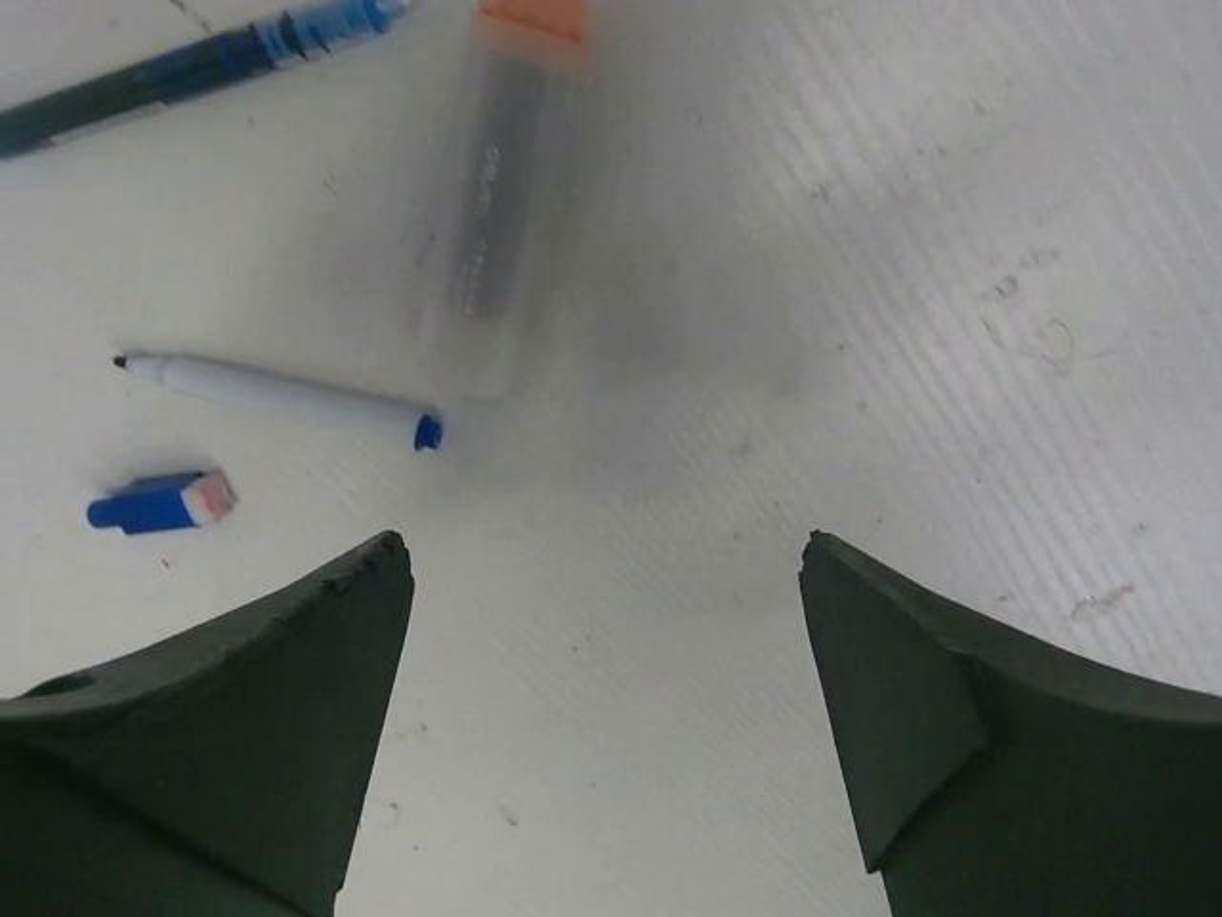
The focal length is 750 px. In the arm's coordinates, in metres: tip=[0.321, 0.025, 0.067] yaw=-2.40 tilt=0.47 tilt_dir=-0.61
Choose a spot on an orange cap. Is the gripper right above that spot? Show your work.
Orange cap: pixel (541, 29)
Spot straight below the gripper: (629, 456)
Error right in the picture ≈ -0.018 m
Error up in the picture ≈ 0.096 m
Picture right, in the arm's axes = (cos(yaw), sin(yaw)) = (cos(-2.40), sin(-2.40)) = (-0.737, -0.675)
Picture up, in the arm's axes = (-sin(yaw), cos(yaw)) = (0.675, -0.737)
Move = error right · picture right + error up · picture up = -0.018 · (-0.737, -0.675) + 0.096 · (0.675, -0.737) = (0.078, -0.059) m
Target = tip + move = (0.321, 0.025) + (0.078, -0.059) = (0.399, -0.034) m
Distance to move = √(0.078² + (-0.059)²) = 0.098 m
Lined up (within 0.02 m)? 0.098 ≥ 0.02, so no
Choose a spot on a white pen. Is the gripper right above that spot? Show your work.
White pen: pixel (214, 381)
Spot straight below the gripper: (629, 456)
Error right in the picture ≈ -0.107 m
Error up in the picture ≈ 0.019 m
Picture right, in the arm's axes = (cos(yaw), sin(yaw)) = (cos(-2.40), sin(-2.40)) = (-0.737, -0.675)
Picture up, in the arm's axes = (-sin(yaw), cos(yaw)) = (0.675, -0.737)
Move = error right · picture right + error up · picture up = -0.107 · (-0.737, -0.675) + 0.019 · (0.675, -0.737) = (0.092, 0.058) m
Target = tip + move = (0.321, 0.025) + (0.092, 0.058) = (0.413, 0.083) m
Distance to move = √(0.092² + 0.058²) = 0.109 m
Lined up (within 0.02 m)? 0.109 ≥ 0.02, so no
